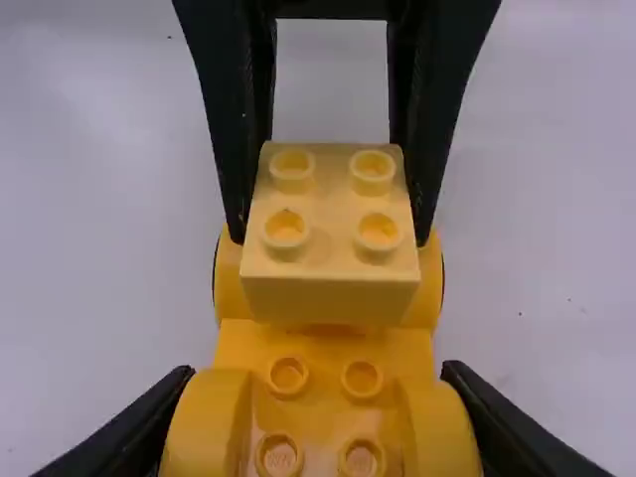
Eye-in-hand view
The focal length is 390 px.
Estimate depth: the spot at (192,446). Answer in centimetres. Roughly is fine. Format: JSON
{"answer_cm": 6}
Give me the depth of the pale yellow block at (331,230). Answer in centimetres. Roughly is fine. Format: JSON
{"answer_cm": 7}
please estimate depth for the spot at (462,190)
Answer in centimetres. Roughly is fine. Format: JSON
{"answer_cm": 16}
